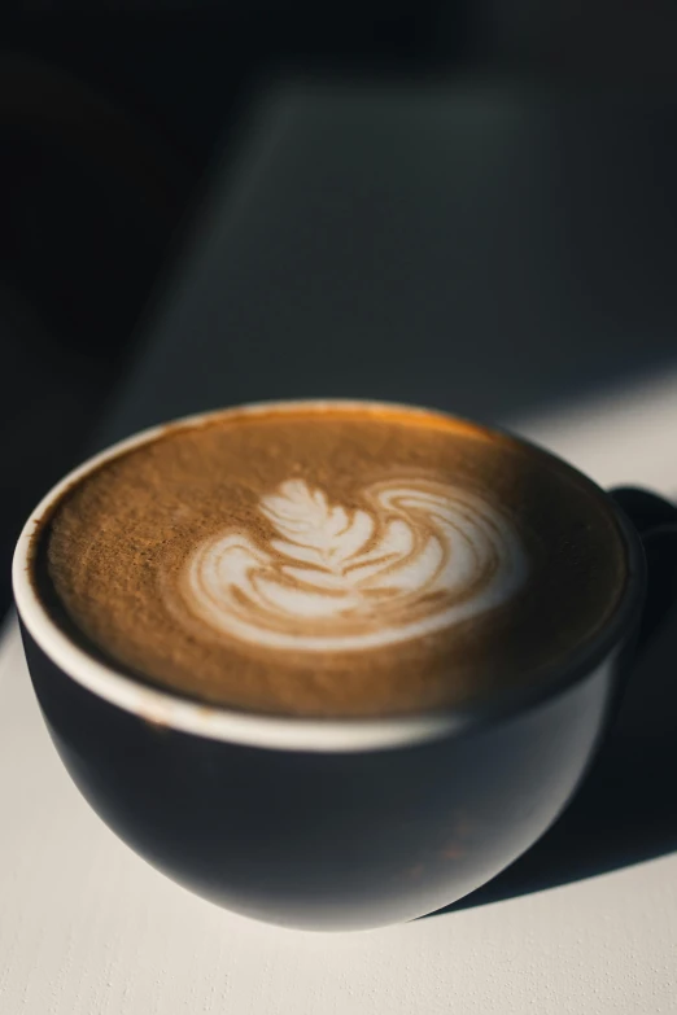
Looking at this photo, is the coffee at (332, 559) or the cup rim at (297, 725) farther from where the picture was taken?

The more distant is the coffee.

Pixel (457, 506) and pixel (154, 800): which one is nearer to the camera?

Pixel (154, 800) is nearer.

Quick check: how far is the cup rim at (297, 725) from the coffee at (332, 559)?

It's about 0.055 meters.

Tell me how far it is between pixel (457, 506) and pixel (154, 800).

Straight line: 0.082 meters.

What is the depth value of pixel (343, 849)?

I'd estimate 0.241 meters.

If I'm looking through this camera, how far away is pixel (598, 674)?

Roughly 0.244 meters from the viewpoint.

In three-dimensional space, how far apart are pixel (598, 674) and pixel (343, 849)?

roughly 0.045 meters

